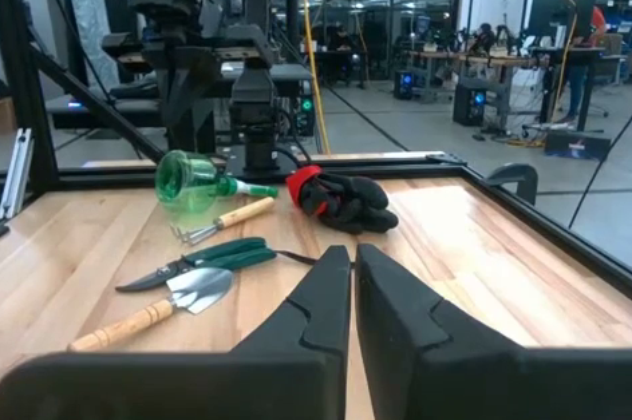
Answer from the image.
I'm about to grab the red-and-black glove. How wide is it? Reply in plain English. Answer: The estimated width of the red-and-black glove is 7.4cm.
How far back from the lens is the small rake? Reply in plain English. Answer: The small rake has a depth from the camera of 60.2cm.
